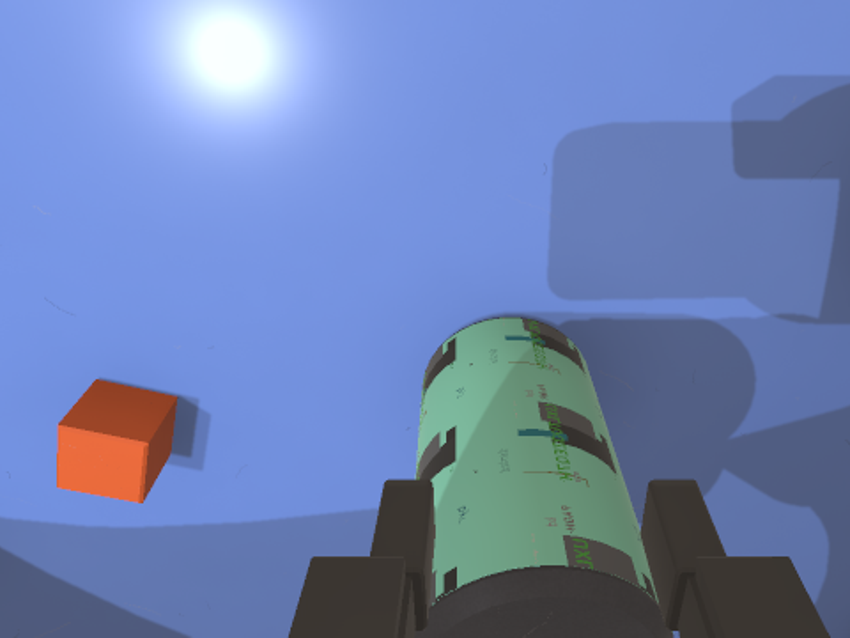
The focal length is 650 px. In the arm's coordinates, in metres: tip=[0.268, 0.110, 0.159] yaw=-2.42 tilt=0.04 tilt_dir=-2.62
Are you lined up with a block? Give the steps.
Block: pixel (115, 442)
Spot straight below the gripper: (498, 240)
Gap right in the picture ≈ -0.135 m
Gap up in the picture ≈ -0.061 m
Picture right, in the arm's axes = (cos(yaw), sin(yaw)) = (cos(-2.42), sin(-2.42)) = (-0.751, -0.661)
Picture up, in the arm's axes = (-sin(yaw), cos(yaw)) = (0.661, -0.751)
Move = gap right × picture right + gap up × picture up = -0.135 × (-0.751, -0.661) + (-0.061) × (0.661, -0.751) = (0.061, 0.135) m
New position = tip + move = (0.268, 0.110) + (0.061, 0.135) = (0.329, 0.245) m
Distance to move = √(0.061² + 0.135²) = 0.148 m
Lined up (within 0.02 m)? 0.148 ≥ 0.02, so no
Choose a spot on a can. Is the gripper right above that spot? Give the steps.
Can: pixel (526, 493)
Spot straight below the gripper: (498, 240)
Gap right in the picture ≈ 0.002 m
Gap up in the picture ≈ -0.028 m
Picture right, in the arm's axes = (cos(yaw), sin(yaw)) = (cos(-2.42), sin(-2.42)) = (-0.751, -0.661)
Picture up, in the arm's axes = (-sin(yaw), cos(yaw)) = (0.661, -0.751)
Move = gap right × picture right + gap up × picture up = 0.002 × (-0.751, -0.661) + (-0.028) × (0.661, -0.751) = (-0.020, 0.020) m
New position = tip + move = (0.268, 0.110) + (-0.020, 0.020) = (0.248, 0.130) m
Distance to move = √((-0.020)² + 0.020²) = 0.028 m
Lined up (within 0.02 m)? 0.028 ≥ 0.02, so no
